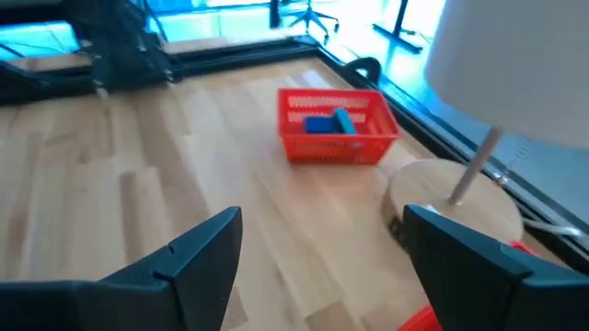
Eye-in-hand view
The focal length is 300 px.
How far away does point 64,257 sit from the point where this was shot?
11.2 inches
Can you tell how far point 327,244 is from the camera?
12.4 inches
Estimate the distance that separates point 327,244 and point 16,149.
16.6 inches
